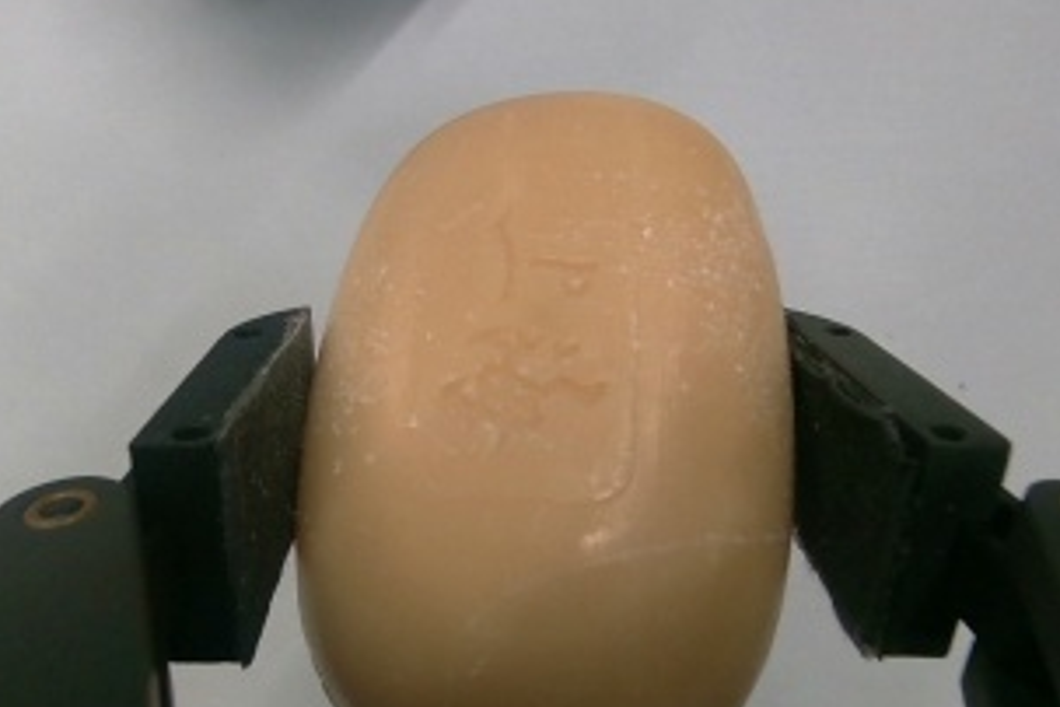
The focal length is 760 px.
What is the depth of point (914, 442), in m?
0.07
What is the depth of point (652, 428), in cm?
7.8
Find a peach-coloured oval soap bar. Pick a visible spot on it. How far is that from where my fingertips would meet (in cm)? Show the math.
Where the fingertips would meet: at (520, 349), depth: about 10.8 cm
Peach-coloured oval soap bar: at (543, 470), depth: about 7.7 cm
Ahead = object depth - fingertip depth = 7.7 - 10.8 = -3.1 cm
Right of the fingertips: about 0.1 cm
Down from the fingertips: about 1.4 cm
Distance = sqrt(ahead^2 + right^2 + down^2) = sqrt((-3.1)^2 + 0.1^2 + 1.4^2) = 3.4 cm
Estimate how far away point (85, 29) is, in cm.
20.4
